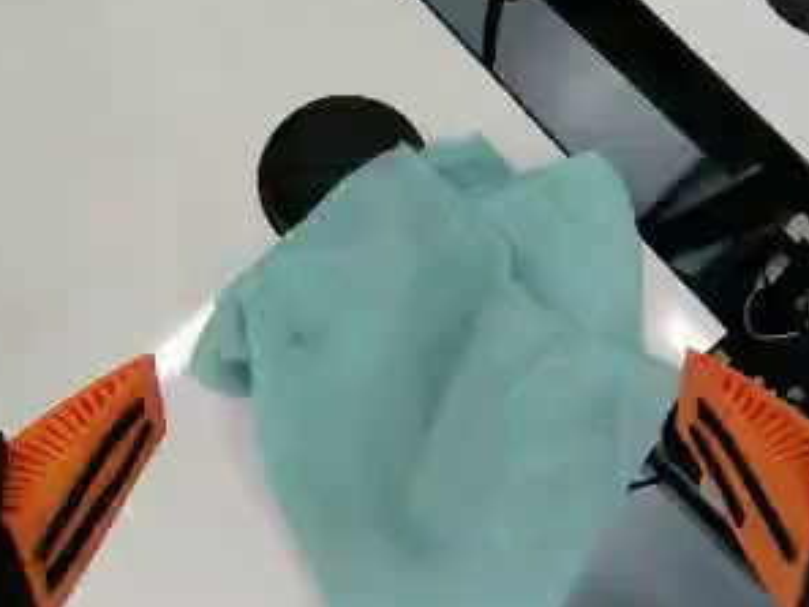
Camera-frame coordinates of the round black disc (x right, y down, z forward), in centimetres?

(-4.1, -3.8, 33.4)

